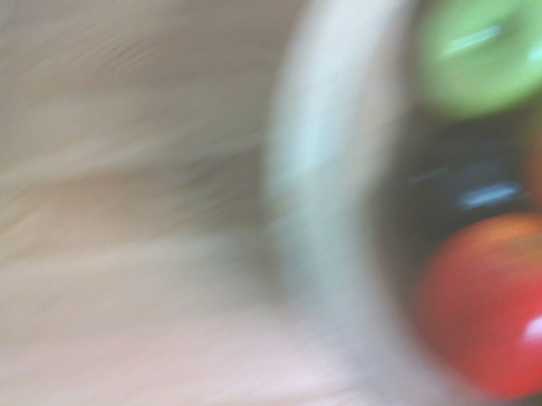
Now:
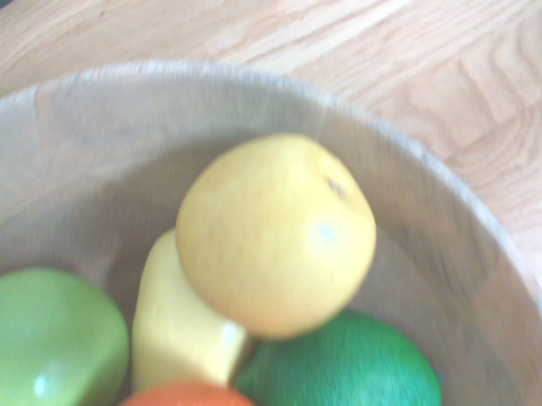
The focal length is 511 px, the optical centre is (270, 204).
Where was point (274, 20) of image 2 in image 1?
out of view
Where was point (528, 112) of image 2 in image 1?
out of view
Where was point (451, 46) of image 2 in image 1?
out of view
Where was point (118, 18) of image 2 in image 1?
out of view
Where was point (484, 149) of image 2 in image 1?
out of view
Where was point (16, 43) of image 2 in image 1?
out of view
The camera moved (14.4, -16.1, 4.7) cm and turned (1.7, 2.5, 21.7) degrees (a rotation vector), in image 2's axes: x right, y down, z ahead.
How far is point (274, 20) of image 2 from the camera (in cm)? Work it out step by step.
Match in image 1: out of view, so can't triangulate
Depth ≈ 33.8 cm
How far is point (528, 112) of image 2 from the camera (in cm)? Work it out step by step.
Match in image 1: out of view, so can't triangulate
Depth ≈ 32.3 cm
